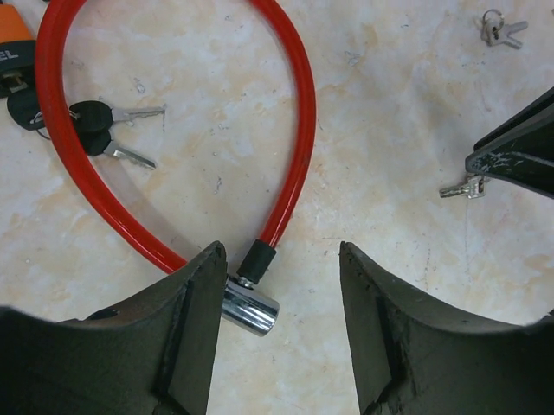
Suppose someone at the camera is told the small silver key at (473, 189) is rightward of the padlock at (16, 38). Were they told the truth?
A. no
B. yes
B
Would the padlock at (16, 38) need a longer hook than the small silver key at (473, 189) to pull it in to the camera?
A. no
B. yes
A
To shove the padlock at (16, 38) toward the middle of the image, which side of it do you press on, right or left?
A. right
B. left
B
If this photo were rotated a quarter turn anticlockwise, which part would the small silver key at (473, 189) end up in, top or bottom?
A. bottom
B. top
B
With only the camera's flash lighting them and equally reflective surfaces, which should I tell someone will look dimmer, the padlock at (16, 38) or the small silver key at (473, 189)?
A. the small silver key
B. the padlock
A
